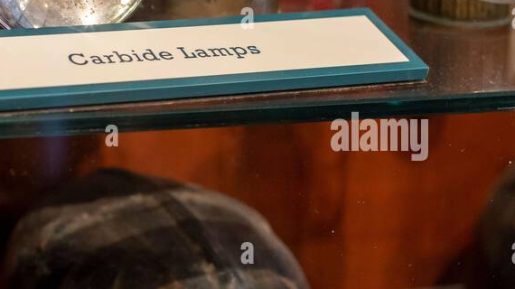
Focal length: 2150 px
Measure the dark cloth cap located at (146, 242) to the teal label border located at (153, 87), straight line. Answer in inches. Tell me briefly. roughly 4.9 in
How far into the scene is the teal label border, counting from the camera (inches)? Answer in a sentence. I'd say 37.5 in.
